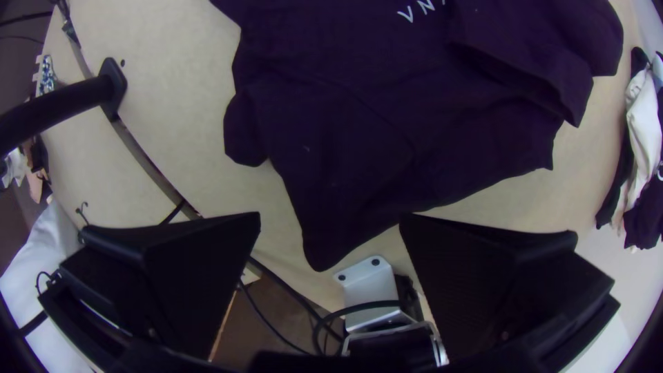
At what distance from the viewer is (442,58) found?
4.87 inches

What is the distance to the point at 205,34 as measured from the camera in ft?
0.44

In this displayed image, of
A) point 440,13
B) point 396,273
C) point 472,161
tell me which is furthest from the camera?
point 396,273

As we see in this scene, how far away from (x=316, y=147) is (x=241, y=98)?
5.9 cm

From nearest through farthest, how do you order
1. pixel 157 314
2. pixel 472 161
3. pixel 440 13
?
1. pixel 157 314
2. pixel 440 13
3. pixel 472 161

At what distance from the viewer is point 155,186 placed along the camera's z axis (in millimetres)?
187

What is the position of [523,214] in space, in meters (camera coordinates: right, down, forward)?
(0.210, 0.062, 0.193)

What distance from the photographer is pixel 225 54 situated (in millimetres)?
142

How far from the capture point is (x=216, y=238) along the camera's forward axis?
0.07 m

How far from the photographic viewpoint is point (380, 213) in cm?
16.5

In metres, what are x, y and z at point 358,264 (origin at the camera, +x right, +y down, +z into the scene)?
(0.026, 0.102, 0.212)

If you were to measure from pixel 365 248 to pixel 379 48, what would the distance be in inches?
6.56

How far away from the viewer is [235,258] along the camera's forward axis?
8.4 cm

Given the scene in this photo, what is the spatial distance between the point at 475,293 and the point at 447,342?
1.37 inches

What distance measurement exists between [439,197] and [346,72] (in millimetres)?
110

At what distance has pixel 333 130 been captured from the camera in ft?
0.49

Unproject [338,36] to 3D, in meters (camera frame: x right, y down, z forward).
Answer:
(0.004, -0.074, 0.130)

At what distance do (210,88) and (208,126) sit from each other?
1.16 inches

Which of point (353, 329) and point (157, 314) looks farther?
point (353, 329)

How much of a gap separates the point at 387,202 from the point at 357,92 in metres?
0.08

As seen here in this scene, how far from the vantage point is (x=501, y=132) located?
0.460 feet

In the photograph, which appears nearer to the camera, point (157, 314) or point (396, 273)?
point (157, 314)

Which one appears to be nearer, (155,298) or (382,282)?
(155,298)
